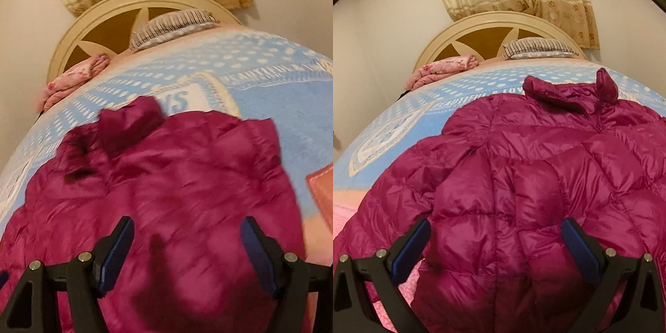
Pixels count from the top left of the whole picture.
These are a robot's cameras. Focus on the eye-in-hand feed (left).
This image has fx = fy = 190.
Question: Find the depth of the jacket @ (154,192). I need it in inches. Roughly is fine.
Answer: 7 inches.

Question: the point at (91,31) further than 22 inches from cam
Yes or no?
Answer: Yes.

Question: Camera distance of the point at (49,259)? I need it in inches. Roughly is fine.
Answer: 7 inches.

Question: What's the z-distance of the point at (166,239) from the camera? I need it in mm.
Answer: 150 millimetres.

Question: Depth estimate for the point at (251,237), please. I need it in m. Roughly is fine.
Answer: 0.09 metres.

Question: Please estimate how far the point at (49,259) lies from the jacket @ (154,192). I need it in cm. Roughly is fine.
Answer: 16 centimetres.

